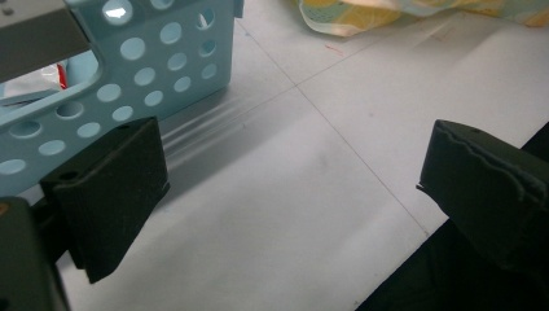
- the spot at pixel [455, 35] distance from lens: 21 cm
- the spot at pixel [422, 78] distance from lens: 19 cm
- the basket wall near [161, 71] distance from lens: 12 cm
- the spot at pixel [402, 16] distance from lens: 21 cm
